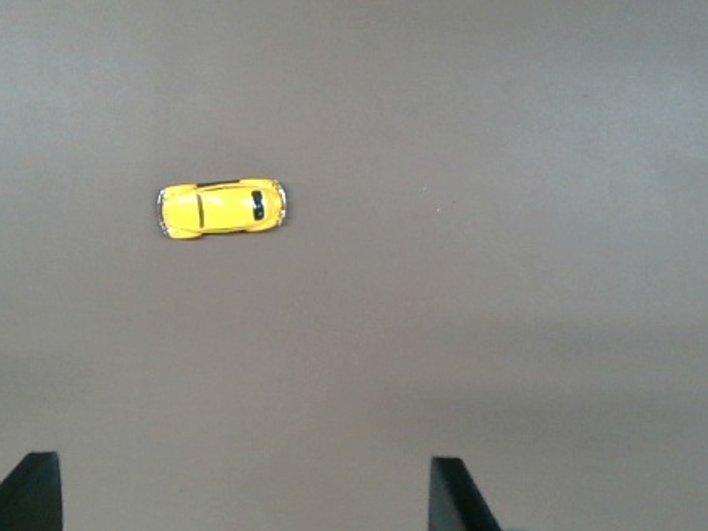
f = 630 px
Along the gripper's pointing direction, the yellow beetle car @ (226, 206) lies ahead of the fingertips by 38.1 cm.
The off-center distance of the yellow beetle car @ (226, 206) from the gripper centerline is 4.2 cm to the left.
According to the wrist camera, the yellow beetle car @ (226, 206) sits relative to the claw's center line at 4.7 cm up.
